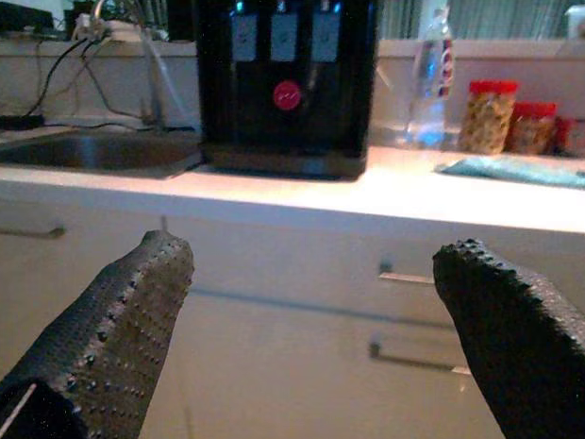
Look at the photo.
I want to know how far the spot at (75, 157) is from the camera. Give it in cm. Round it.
roughly 89 cm
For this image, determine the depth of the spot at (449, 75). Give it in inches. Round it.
roughly 32 in
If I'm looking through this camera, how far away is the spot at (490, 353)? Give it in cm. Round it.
roughly 8 cm
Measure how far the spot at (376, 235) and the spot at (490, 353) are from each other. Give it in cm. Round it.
roughly 41 cm
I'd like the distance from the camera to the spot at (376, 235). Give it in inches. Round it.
roughly 19 in
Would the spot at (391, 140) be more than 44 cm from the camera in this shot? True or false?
true
